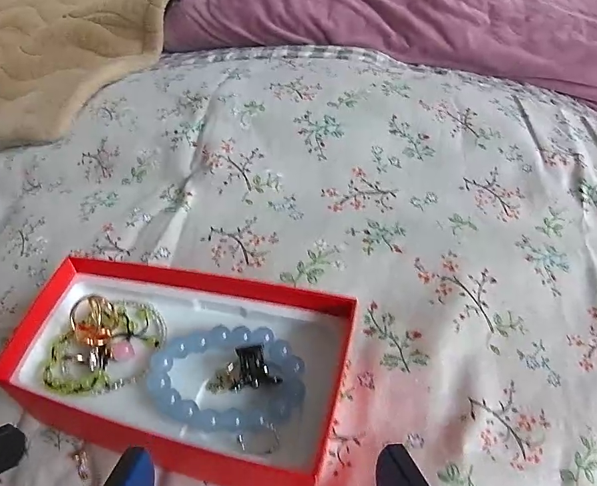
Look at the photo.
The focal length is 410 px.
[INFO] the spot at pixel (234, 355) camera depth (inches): 7.9
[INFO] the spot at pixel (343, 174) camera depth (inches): 13.8
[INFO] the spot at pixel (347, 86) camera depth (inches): 16.2
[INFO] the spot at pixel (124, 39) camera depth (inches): 21.6
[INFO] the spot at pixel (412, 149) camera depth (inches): 14.0
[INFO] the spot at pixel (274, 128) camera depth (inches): 14.8
